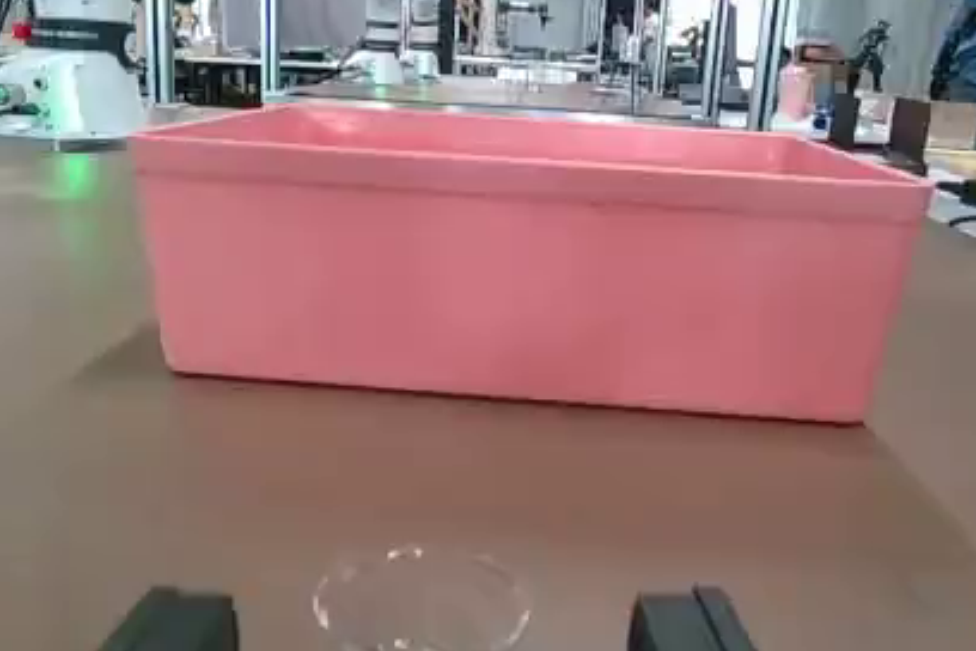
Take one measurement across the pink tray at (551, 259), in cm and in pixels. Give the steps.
Physical size ~ 30.1 cm
Opposite edges: (145, 229), (901, 285)
Size in pixels = sqrt((901 - 145)**2 + (285 - 229)**2) = 758 px
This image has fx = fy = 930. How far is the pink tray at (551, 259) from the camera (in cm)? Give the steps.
Distance from the camera = focal length * physical size / size in pixels = 930 * 30.1 / 758 = 36.9 cm
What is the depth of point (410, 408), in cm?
37.7
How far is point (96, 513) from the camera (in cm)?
28.0
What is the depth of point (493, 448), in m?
0.342
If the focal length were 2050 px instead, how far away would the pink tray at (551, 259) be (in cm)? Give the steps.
Distance from the camera = focal length * physical size / size in pixels = 2050 * 30.1 / 758 = 81.4 cm
